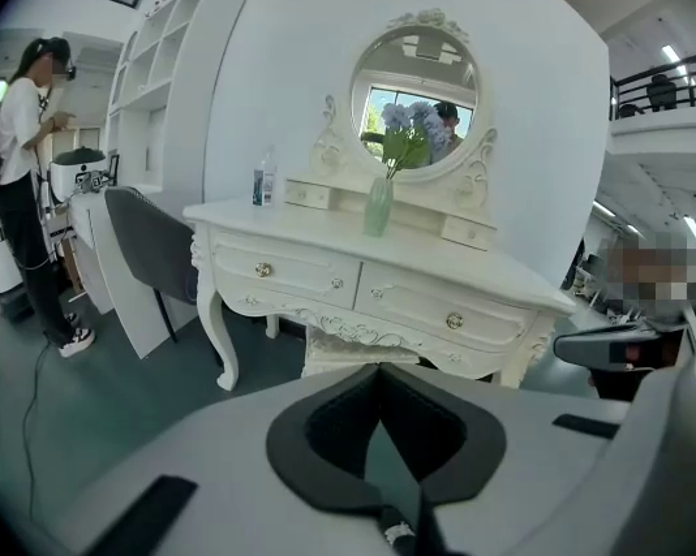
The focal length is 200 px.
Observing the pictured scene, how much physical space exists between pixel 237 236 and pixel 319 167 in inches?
17.27

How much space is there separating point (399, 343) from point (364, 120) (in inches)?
29.29

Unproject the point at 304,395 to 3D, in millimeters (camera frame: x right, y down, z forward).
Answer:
(-19, 49, 77)

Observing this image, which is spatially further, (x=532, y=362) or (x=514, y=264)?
(x=514, y=264)

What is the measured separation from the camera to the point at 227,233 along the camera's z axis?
40.7cm

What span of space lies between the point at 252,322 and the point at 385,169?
110.7cm

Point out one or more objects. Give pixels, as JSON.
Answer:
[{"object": "standing person", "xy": [26, 188]}]

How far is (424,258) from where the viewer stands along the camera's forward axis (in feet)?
1.166

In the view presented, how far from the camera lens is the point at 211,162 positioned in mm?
824

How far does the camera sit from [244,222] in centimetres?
38.9

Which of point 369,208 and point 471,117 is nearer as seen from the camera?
point 369,208

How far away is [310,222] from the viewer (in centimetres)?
45.9

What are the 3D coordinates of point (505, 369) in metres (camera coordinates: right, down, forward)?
(0.384, 0.235, 0.377)

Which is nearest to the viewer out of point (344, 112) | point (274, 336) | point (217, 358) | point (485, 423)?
point (485, 423)

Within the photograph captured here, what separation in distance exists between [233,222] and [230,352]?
0.550 metres

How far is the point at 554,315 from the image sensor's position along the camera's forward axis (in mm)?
292

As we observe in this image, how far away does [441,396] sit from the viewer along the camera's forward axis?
0.068 meters

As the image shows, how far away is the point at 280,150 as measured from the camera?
2.318 feet
